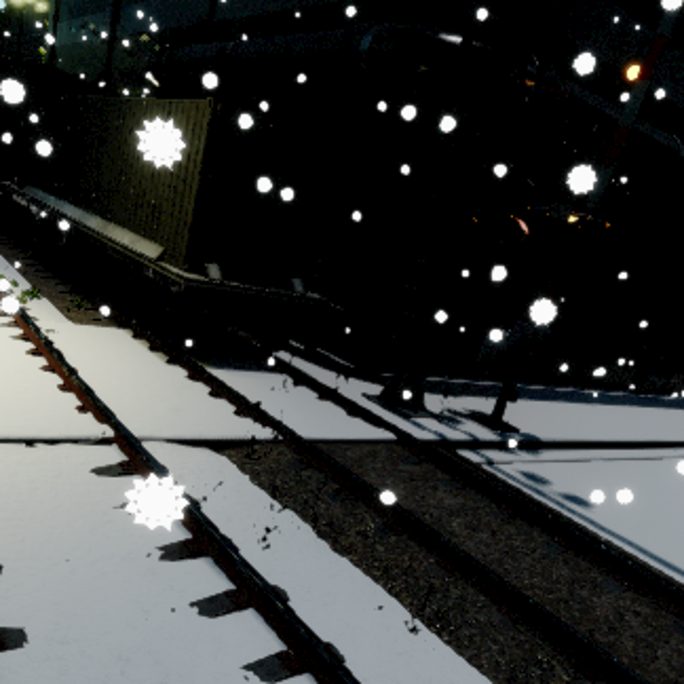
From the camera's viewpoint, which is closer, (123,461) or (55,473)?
(55,473)

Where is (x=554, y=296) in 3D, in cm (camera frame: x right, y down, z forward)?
(358, -67, 1193)

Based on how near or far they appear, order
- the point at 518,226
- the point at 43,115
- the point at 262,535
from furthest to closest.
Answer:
the point at 43,115 → the point at 518,226 → the point at 262,535

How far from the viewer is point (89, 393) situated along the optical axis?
323 inches

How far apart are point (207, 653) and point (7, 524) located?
2129 mm

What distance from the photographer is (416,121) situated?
14.1 meters

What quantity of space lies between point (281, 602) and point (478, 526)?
374cm

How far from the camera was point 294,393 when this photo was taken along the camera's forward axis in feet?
37.1

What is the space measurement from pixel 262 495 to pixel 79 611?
311 cm

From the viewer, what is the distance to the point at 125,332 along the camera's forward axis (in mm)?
12580

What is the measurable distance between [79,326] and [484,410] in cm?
795

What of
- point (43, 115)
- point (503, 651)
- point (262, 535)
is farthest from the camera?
point (43, 115)

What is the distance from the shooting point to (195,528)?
5826mm

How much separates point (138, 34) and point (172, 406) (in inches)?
869

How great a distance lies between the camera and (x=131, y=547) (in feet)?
17.8

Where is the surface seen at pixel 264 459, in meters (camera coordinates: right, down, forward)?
(-0.98, 1.51, 8.29)

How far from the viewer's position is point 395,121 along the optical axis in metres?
14.9

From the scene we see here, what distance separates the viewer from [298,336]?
16.9 m

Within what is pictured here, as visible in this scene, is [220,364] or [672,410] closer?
[220,364]

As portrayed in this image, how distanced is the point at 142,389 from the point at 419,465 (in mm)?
4069

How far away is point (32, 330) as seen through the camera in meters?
10.6

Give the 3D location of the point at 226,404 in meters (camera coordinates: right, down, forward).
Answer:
(-1.70, 0.96, 9.79)
